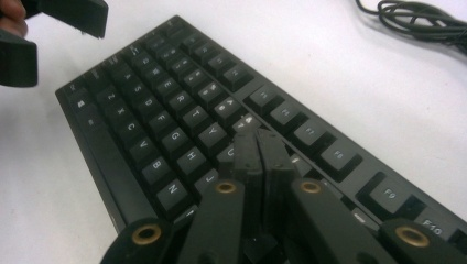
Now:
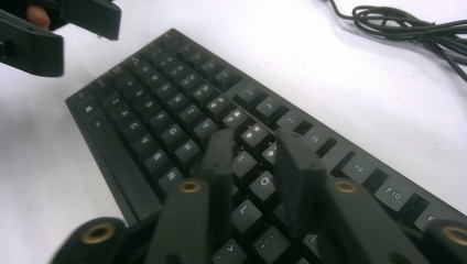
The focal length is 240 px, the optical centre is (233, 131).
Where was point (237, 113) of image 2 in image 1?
[249, 119]
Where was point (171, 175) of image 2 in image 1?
[172, 188]
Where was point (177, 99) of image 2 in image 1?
[181, 98]
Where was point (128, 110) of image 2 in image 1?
[125, 108]
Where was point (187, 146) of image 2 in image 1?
[191, 155]
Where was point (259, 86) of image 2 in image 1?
[273, 87]
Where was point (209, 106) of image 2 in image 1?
[217, 108]
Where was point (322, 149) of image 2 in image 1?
[346, 167]
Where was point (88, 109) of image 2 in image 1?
[80, 104]
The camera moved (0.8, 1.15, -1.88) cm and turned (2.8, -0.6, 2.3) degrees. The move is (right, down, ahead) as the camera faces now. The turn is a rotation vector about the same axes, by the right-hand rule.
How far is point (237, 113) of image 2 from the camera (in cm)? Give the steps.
Same point in image 1: (249, 119)
Lens distortion: small
With the camera's turn undone = (249, 119) rotated by (-2.8, 0.6, -2.3) degrees = (251, 130)
Shift in y = 130 − 113 = 17 px
Pixels from centre = 130 − 131 = -1 px
Depth = (focal length × move down − pixels from centre × move ahead) / shift = (240 × 1.15 − (-1) × (-1.88)) / 17 = (276 − 1.88) / 17 = 274.12 / 17 = 16.1 cm
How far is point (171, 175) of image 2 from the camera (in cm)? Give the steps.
Same point in image 1: (172, 188)
Lens distortion: small
With the camera's turn undone = (172, 188) rotated by (-2.8, 0.6, -2.3) degrees = (176, 203)
Shift in y = 203 − 175 = 28 px
Pixels from centre = 203 − 131 = 72 px
Depth = (focal length × move down − pixels from centre × move ahead) / shift = (240 × 1.15 − 72 × (-1.88)) / 28 = (276 − (-135.36)) / 28 = 411.36 / 28 = 14.7 cm
